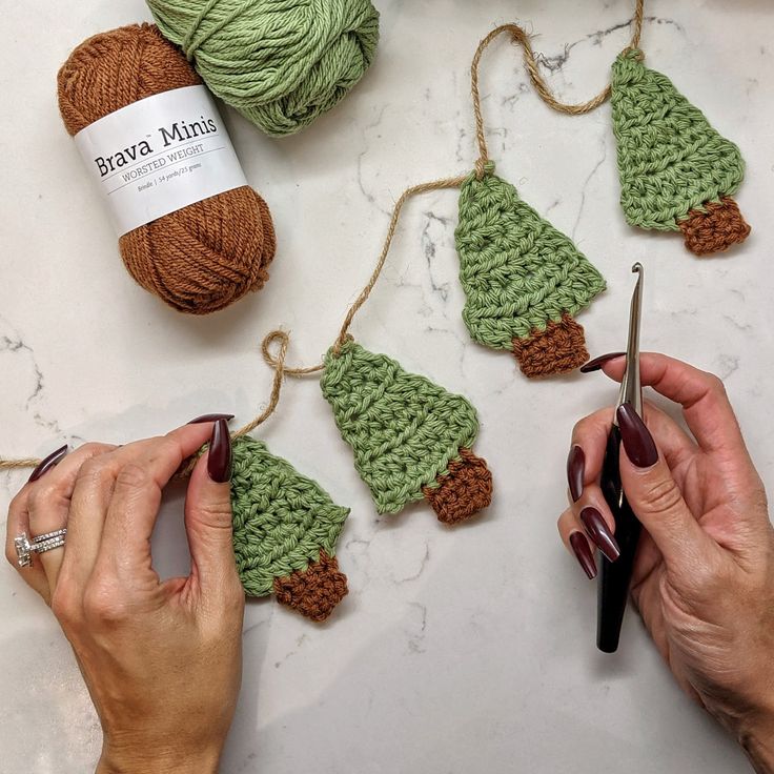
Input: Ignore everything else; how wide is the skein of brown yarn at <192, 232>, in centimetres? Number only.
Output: 5.3
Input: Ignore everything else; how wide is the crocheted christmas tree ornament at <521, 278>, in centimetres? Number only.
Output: 5.3
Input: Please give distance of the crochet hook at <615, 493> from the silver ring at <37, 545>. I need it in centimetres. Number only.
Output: 22.7
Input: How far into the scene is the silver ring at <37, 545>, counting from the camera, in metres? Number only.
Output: 0.479
